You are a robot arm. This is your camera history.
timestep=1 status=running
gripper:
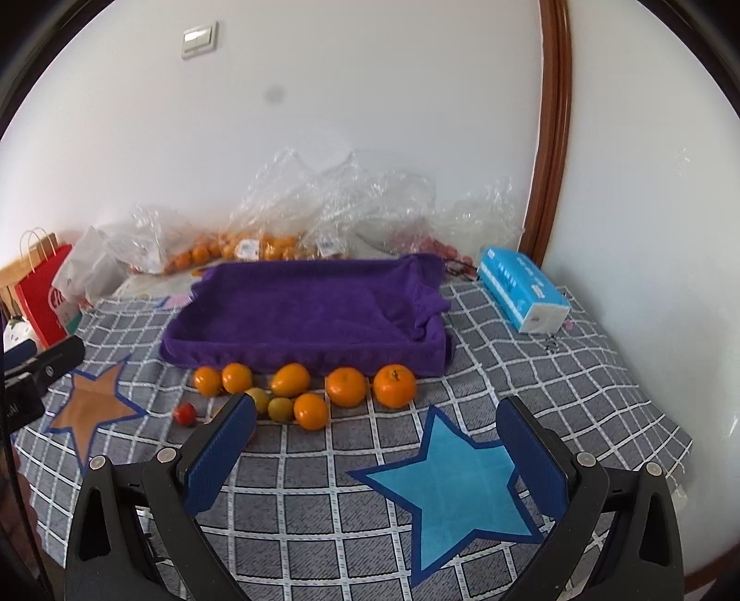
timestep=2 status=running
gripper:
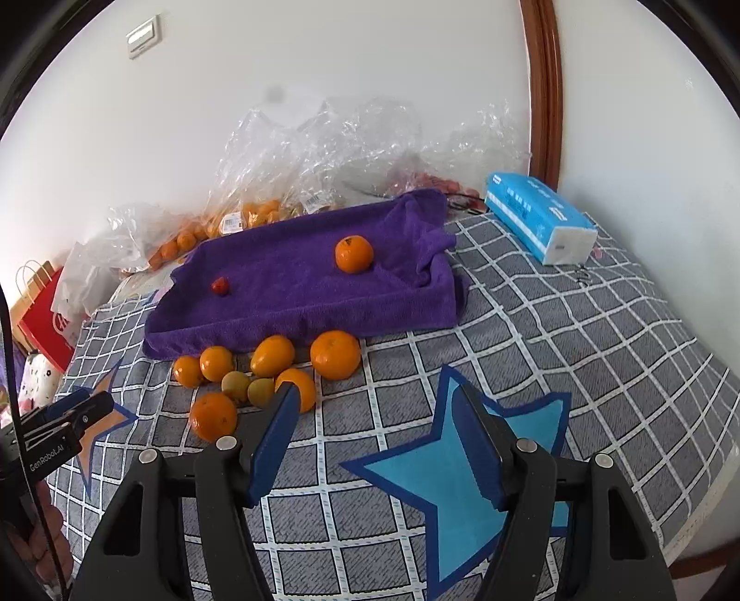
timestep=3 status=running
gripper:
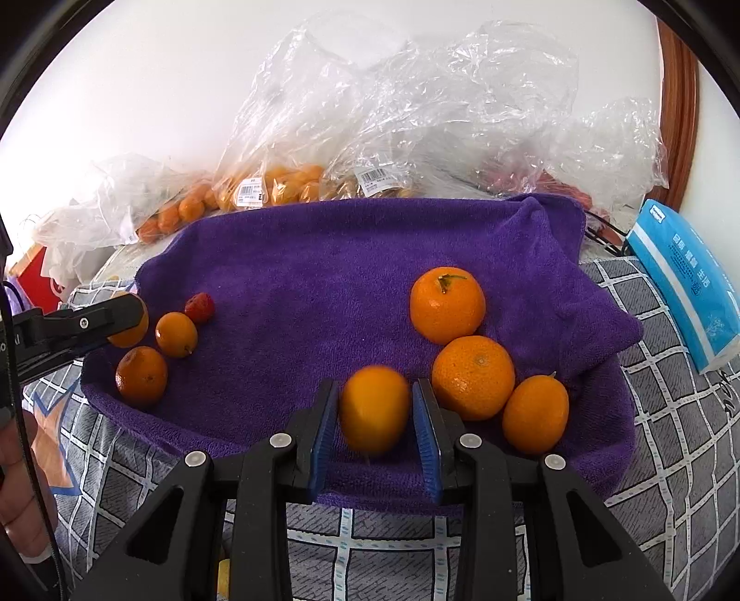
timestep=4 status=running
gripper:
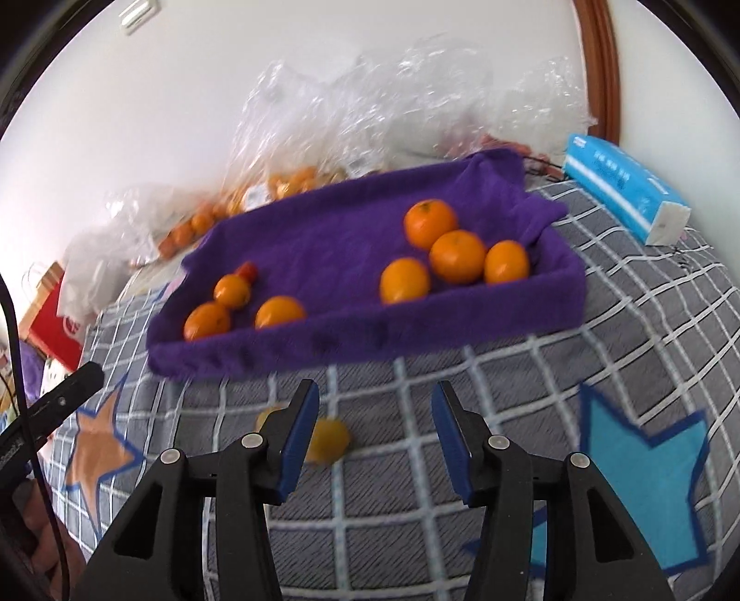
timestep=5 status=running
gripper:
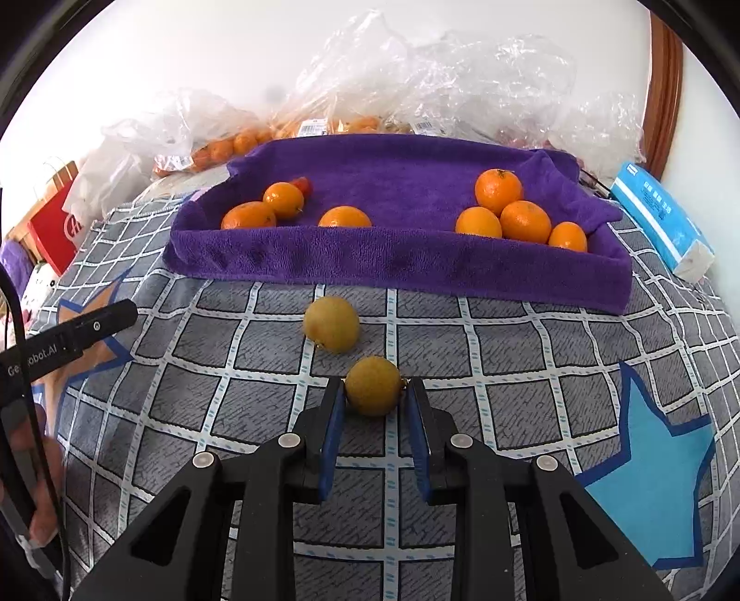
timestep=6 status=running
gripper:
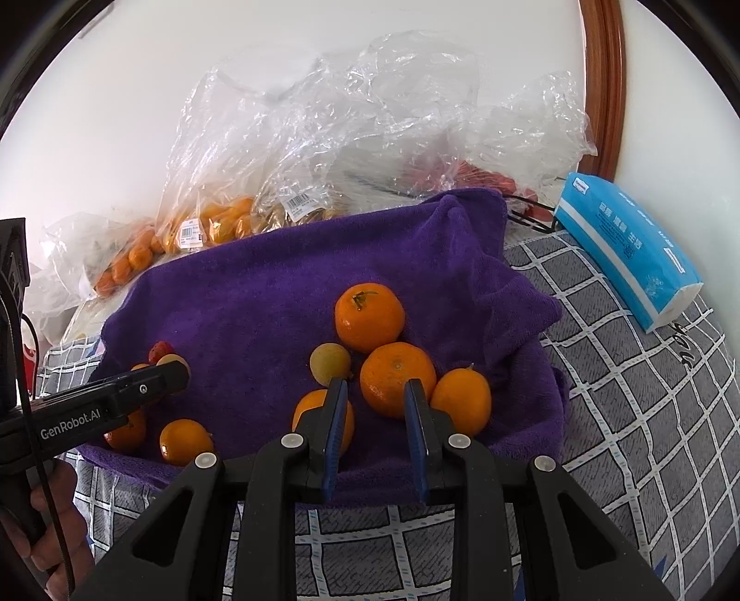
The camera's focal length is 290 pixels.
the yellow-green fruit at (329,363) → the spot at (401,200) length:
190 mm
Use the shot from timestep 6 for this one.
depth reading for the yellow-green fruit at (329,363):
157 mm
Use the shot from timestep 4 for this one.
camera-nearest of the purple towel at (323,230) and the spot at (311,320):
The spot at (311,320)
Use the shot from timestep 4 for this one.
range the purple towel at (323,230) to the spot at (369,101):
181 mm
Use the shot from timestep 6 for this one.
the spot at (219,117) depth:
236 mm
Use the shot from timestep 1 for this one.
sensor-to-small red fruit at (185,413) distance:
221 mm
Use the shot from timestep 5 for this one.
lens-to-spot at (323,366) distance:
136 mm
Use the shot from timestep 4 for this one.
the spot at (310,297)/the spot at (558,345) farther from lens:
The spot at (310,297)
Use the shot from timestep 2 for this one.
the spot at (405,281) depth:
292 mm
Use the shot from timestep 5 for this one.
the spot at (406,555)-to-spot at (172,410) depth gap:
37 mm
